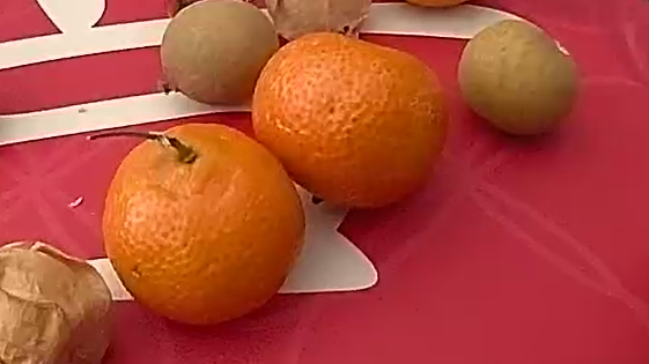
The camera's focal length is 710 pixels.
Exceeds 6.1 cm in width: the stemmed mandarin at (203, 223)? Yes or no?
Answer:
No.
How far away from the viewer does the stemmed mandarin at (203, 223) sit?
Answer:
About 11.1 cm.
